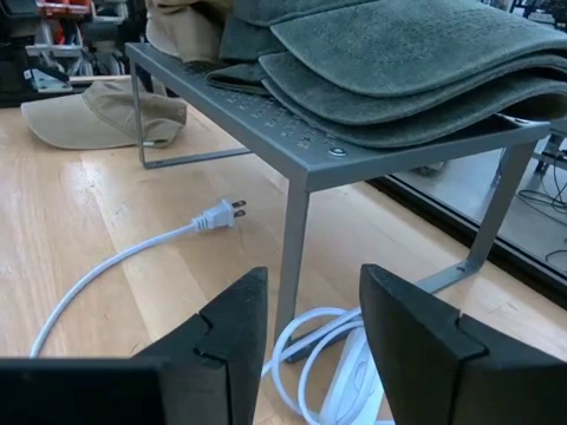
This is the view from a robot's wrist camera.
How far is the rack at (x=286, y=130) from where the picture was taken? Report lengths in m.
0.214 m.
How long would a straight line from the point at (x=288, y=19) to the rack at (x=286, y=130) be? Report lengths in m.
0.084 m.
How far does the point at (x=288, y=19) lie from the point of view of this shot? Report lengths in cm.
24.5 cm.
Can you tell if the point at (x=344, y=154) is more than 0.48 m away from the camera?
No.
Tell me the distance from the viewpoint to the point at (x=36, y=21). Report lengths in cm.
56.8 cm.
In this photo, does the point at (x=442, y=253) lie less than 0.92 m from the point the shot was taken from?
Yes.
